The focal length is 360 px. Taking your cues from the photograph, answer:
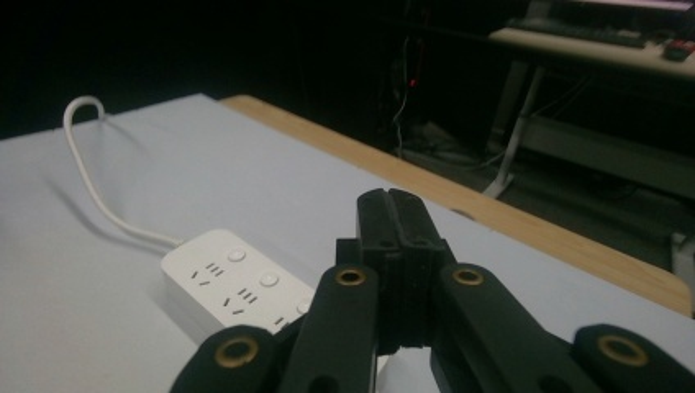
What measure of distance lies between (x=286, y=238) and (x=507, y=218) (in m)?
0.300

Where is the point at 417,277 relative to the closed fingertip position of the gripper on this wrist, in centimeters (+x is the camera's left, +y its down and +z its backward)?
(-0.6, 1.1, 3.5)

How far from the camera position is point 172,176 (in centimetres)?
47.2

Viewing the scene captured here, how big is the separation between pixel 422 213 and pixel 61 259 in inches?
15.11

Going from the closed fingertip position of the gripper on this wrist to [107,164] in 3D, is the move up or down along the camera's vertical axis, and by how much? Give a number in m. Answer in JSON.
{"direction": "up", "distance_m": 0.050}

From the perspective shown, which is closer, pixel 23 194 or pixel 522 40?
pixel 23 194

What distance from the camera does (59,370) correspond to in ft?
0.831

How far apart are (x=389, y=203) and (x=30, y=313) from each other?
0.339 meters

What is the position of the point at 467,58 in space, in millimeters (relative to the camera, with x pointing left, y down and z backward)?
(-703, -803, -2062)

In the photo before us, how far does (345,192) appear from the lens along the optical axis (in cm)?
47.2

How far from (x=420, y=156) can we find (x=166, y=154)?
6.176 feet

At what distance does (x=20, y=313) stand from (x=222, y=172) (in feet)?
0.837

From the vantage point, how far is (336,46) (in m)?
1.674

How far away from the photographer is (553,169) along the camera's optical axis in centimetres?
213.5

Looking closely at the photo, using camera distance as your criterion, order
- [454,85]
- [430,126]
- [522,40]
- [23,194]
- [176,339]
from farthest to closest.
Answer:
[430,126], [454,85], [522,40], [23,194], [176,339]

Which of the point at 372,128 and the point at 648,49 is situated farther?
the point at 372,128

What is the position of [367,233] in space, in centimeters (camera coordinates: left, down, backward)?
(-0.5, 0.9, -8.4)

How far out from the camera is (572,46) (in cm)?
113.5

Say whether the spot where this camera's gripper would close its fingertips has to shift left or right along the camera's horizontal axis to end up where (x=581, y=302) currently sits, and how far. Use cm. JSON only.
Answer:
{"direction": "right", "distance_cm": 22.2}

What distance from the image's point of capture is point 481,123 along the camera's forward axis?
215.6 centimetres

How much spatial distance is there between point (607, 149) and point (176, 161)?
1787mm

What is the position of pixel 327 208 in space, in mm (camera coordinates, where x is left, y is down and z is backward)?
(25, 16, -439)

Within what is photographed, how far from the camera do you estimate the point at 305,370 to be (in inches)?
1.94

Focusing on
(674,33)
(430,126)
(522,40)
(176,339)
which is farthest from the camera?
(430,126)

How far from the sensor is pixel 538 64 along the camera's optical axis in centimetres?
101.3

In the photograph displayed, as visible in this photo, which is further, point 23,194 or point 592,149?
point 592,149

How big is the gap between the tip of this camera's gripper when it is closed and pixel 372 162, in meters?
0.473
